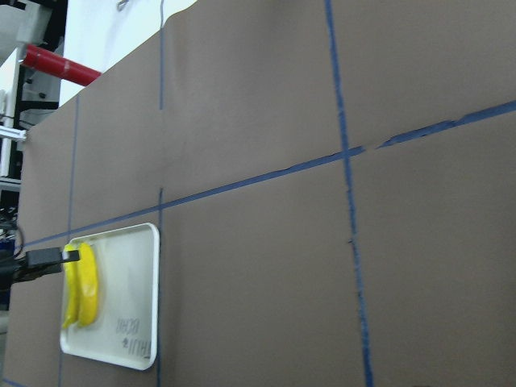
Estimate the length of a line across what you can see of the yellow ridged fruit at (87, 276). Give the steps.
True size: about 17.6 cm
Opposite edges: (87, 244), (88, 324)
Size in pixels = sqrt((88 - 87)^2 + (324 - 244)^2) = 80 px
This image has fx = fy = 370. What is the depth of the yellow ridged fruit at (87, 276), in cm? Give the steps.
Depth = focal length * true size / size in pixels = 370 * 17.6 / 80 = 81.4 cm
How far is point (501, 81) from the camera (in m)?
0.376
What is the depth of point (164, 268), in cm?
69.5
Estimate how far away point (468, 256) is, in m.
0.373
